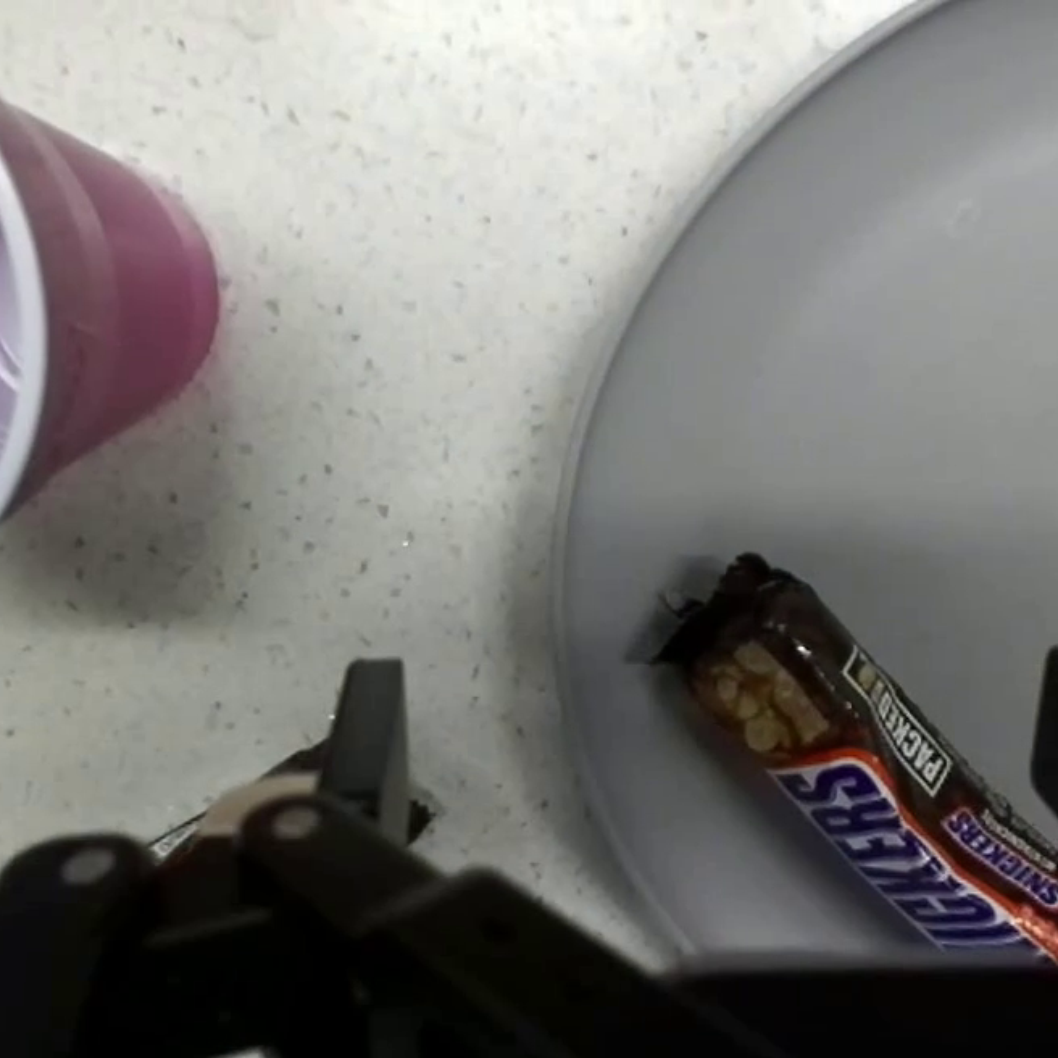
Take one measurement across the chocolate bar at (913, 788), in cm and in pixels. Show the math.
Real size ≈ 3.4 cm
Endpoints: (844, 855), (953, 750)
Apparent size = √((953 − 844)² + (855 − 750)²) = 151 px
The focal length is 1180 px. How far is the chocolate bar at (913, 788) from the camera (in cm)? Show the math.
Depth = focal length × real size / apparent size = 1180 × 3.4 / 151 = 26.6 cm
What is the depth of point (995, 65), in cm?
22.9
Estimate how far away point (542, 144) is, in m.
0.250
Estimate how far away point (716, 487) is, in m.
0.258
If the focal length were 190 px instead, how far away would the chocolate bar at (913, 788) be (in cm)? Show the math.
Depth = focal length × real size / apparent size = 190 × 3.4 / 151 = 4.3 cm
